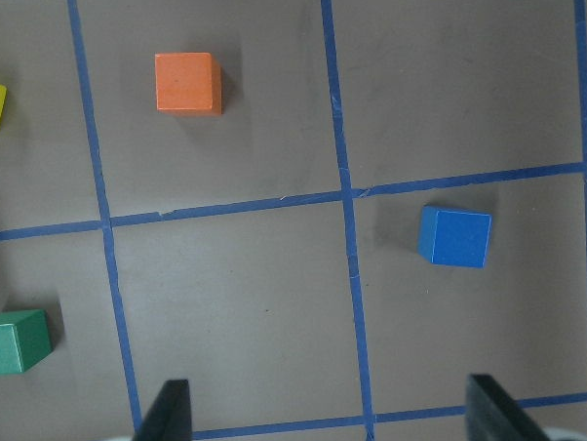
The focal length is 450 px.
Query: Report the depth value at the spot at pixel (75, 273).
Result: 18 in
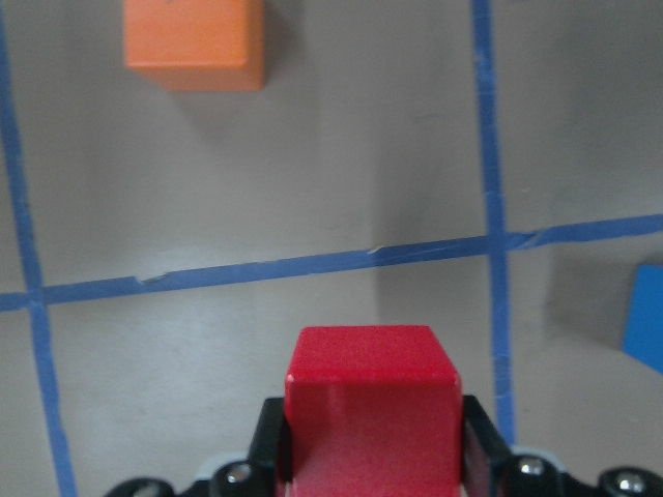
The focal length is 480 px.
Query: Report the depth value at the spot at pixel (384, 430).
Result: 5 in
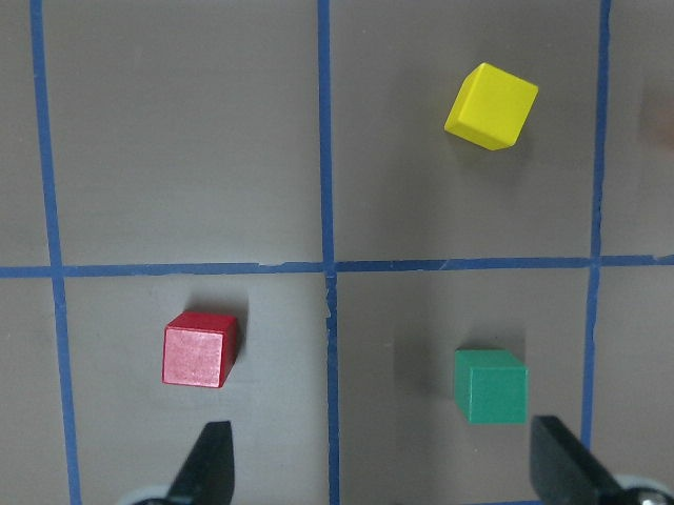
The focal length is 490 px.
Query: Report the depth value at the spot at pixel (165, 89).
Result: 16 in
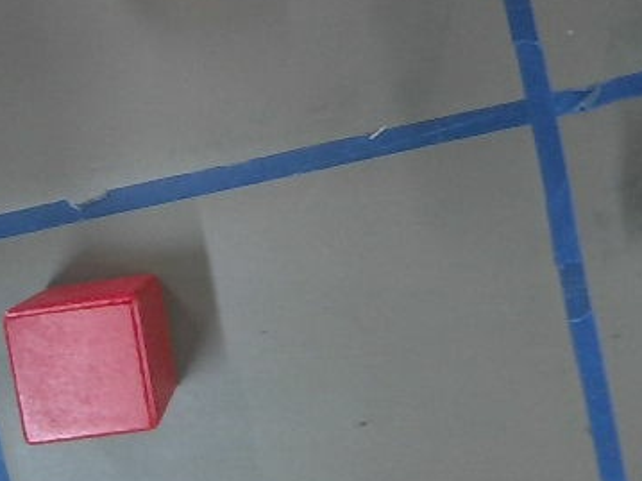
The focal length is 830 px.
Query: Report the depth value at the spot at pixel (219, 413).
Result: 13 in
